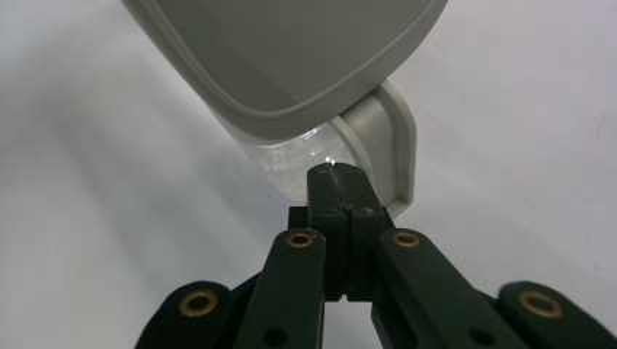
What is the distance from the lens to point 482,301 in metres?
0.053

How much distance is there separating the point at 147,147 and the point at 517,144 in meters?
0.242

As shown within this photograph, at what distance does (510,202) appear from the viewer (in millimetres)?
160

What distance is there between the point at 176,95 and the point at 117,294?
0.490 feet

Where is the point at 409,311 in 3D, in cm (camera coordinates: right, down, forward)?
(1.8, 2.5, 5.6)

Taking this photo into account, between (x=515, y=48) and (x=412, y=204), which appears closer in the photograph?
(x=412, y=204)

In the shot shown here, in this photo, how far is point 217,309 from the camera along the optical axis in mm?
54

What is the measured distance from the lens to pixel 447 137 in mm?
184

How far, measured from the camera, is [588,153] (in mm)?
162

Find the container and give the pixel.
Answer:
(299, 159)

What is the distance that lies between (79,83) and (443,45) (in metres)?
0.309

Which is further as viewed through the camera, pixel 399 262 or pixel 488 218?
pixel 488 218

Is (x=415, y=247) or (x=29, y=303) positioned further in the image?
(x=29, y=303)

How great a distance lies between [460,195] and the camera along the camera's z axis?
0.167m

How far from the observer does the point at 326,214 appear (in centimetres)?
8.0

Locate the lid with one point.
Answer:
(291,50)

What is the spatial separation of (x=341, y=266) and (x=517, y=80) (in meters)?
0.181

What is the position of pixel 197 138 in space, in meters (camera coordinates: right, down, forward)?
(-0.079, -0.025, 0.226)

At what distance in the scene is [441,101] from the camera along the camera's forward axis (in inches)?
7.70
